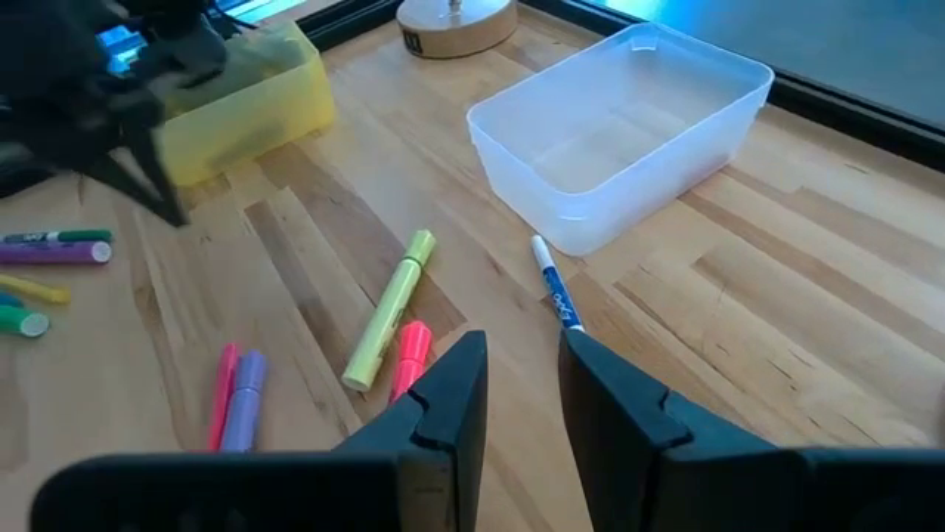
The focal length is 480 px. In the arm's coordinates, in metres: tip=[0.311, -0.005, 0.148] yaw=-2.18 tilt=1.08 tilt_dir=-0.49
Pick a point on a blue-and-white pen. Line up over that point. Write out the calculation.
Blue-and-white pen: pixel (563, 302)
Spot straight below the gripper: (577, 515)
Gap right in the image ≈ 0.007 m (as if seen from straight overhead; perspective puts the point's pixel left of the landing spot)
Gap up in the image ≈ 0.119 m
Image right, in the arm's axes = (cos(yaw), sin(yaw)) = (cos(-2.18), sin(-2.18)) = (-0.572, -0.820)
Image up, in the arm's axes = (-sin(yaw), cos(yaw)) = (0.820, -0.572)
Move = gap right × image right + gap up × image up = 0.007 × (-0.572, -0.820) + 0.119 × (0.820, -0.572) = (0.094, -0.074) m
Goal = tip + move = (0.311, -0.005) + (0.094, -0.074) = (0.405, -0.079) m
Distance to move = √(0.094² + (-0.074)²) = 0.120 m
Lined up before the move (within 0.02 m)? 0.120 ≥ 0.02, so no
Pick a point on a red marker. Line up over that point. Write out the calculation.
Red marker: pixel (415, 333)
Spot straight below the gripper: (577, 515)
Gap right in the image ≈ -0.085 m
Gap up in the image ≈ 0.102 m
Image right, in the arm's axes = (cos(yaw), sin(yaw)) = (cos(-2.18), sin(-2.18)) = (-0.572, -0.820)
Image up, in the arm's axes = (-sin(yaw), cos(yaw)) = (0.820, -0.572)
Move = gap right × image right + gap up × image up = -0.085 × (-0.572, -0.820) + 0.102 × (0.820, -0.572) = (0.132, 0.011) m
Goal = tip + move = (0.311, -0.005) + (0.132, 0.011) = (0.443, 0.006) m
Distance to move = √(0.132² + 0.011²) = 0.132 m
Lined up before the move (within 0.02 m)? 0.132 ≥ 0.02, so no
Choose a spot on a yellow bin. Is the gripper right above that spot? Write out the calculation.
Yellow bin: pixel (263, 102)
Spot straight below the gripper: (577, 515)
Gap right in the image ≈ -0.242 m
Gap up in the image ≈ 0.341 m
Image right, in the arm's axes = (cos(yaw), sin(yaw)) = (cos(-2.18), sin(-2.18)) = (-0.572, -0.820)
Image up, in the arm's axes = (-sin(yaw), cos(yaw)) = (0.820, -0.572)
Move = gap right × image right + gap up × image up = -0.242 × (-0.572, -0.820) + 0.341 × (0.820, -0.572) = (0.418, 0.003) m
Goal = tip + move = (0.311, -0.005) + (0.418, 0.003) = (0.729, -0.002) m
Distance to move = √(0.418² + 0.003²) = 0.418 m
Lined up (within 0.02 m)? 0.418 ≥ 0.02, so no
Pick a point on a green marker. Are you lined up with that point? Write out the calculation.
Green marker: pixel (362, 368)
Spot straight below the gripper: (577, 515)
Gap right in the image ≈ -0.115 m
Gap up in the image ≈ 0.079 m
Image right, in the arm's axes = (cos(yaw), sin(yaw)) = (cos(-2.18), sin(-2.18)) = (-0.572, -0.820)
Image up, in the arm's axes = (-sin(yaw), cos(yaw)) = (0.820, -0.572)
Move = gap right × image right + gap up × image up = -0.115 × (-0.572, -0.820) + 0.079 × (0.820, -0.572) = (0.131, 0.049) m
Goal = tip + move = (0.311, -0.005) + (0.131, 0.049) = (0.442, 0.044) m
Distance to move = √(0.131² + 0.049²) = 0.140 m
Lined up (within 0.02 m)? 0.140 ≥ 0.02, so no
